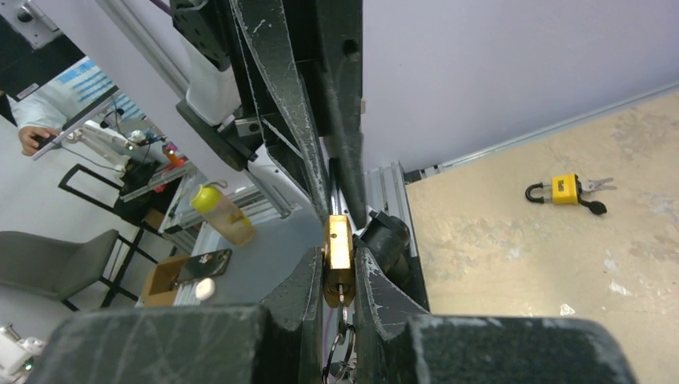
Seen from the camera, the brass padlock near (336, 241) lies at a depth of 13.0 cm.
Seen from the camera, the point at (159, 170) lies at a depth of 150.5 cm.
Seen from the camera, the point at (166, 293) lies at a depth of 139.2 cm.
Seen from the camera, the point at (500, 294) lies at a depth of 51.3 cm.
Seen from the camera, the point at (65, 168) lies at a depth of 235.1 cm.
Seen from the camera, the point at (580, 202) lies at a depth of 53.9 cm.
